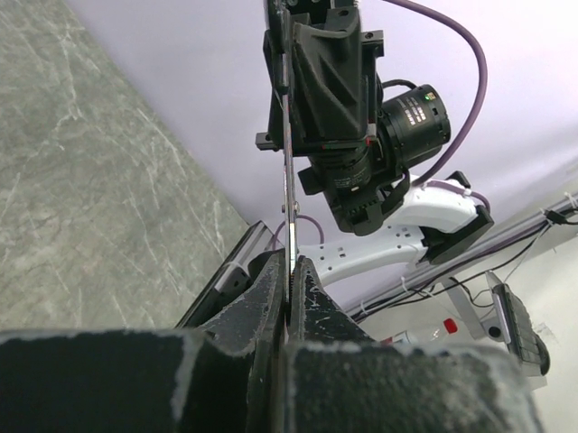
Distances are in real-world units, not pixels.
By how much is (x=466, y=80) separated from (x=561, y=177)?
263mm

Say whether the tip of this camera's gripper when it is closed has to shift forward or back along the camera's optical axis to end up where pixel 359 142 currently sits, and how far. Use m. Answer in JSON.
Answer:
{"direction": "forward", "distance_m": 0.102}

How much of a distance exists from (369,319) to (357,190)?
625 millimetres

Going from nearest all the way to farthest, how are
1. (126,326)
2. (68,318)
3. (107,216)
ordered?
(68,318) → (126,326) → (107,216)

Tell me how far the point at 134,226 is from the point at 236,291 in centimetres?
19.7

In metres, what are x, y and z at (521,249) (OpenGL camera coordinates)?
(0.459, -0.065, -0.740)

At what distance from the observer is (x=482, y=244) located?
2.462 ft

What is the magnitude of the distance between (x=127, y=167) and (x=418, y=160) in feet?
1.533

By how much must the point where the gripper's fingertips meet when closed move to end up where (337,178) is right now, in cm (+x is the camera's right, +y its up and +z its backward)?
(4.0, 5.1, -18.6)

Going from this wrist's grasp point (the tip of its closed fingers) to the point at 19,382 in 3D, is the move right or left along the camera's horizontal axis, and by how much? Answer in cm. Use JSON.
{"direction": "left", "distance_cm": 2.4}

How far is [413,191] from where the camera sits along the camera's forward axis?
44.3 centimetres

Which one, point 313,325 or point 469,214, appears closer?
point 313,325

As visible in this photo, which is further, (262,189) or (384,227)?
(262,189)

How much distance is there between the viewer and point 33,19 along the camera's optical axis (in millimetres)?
641

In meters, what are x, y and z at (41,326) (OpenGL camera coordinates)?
(-0.246, -0.109, -0.399)

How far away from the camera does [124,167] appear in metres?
0.622

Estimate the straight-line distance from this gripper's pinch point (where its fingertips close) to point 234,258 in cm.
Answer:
58.9

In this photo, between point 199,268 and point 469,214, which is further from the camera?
point 199,268

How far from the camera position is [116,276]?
1.647ft

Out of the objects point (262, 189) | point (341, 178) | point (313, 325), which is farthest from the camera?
point (262, 189)

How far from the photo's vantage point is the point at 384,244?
0.555 m

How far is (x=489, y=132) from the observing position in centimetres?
70.0

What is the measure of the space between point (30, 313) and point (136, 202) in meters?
0.238

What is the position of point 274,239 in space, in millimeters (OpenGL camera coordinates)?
(-32, -51, -878)

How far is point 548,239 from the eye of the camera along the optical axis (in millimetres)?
716

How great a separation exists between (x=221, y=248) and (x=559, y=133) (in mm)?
645

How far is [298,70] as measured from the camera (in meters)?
0.196
